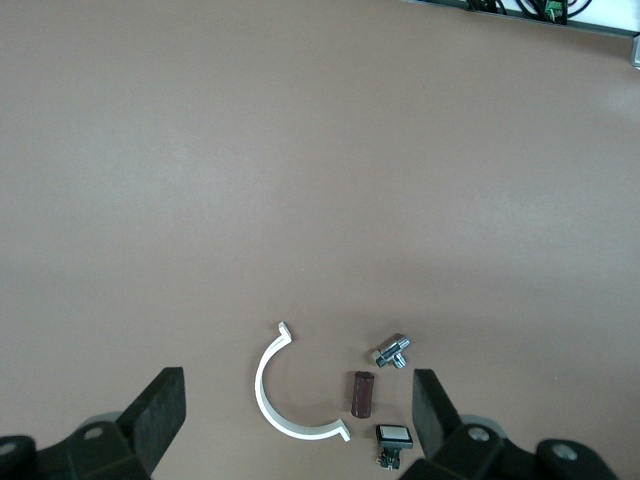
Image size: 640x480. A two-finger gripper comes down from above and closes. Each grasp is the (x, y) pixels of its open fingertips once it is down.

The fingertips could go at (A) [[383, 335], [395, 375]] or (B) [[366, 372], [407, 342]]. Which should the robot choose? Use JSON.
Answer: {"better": "A", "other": "blocked"}

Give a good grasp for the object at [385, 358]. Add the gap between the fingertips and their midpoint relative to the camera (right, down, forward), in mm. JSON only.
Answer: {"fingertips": [[384, 337], [403, 370]], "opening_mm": 59, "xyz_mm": [106, 164, 579]}

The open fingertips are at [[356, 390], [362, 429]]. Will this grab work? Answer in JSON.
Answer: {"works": false, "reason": "finger_hits_object"}

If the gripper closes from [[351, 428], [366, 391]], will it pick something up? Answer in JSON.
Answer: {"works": false, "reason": "finger_hits_object"}

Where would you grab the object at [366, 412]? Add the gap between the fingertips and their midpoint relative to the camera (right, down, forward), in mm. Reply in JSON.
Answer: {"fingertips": [[345, 391], [377, 394]], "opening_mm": 49, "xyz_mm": [58, 223, 580]}

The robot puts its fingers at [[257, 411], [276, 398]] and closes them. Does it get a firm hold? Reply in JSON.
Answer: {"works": true}

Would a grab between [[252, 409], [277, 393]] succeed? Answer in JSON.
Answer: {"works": true}

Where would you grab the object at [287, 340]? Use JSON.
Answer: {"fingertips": [[259, 412], [277, 401]]}

